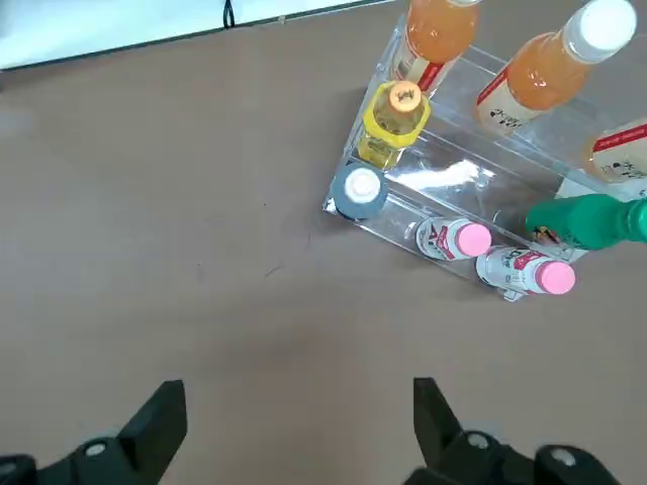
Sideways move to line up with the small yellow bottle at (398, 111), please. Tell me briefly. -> Maybe 7.4 cm to the right.
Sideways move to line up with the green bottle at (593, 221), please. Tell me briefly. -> 29.9 cm to the right, approximately.
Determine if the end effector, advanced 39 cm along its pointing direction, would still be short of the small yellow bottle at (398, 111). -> No
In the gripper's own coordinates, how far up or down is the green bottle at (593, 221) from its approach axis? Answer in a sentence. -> You'd move 4.8 cm up.
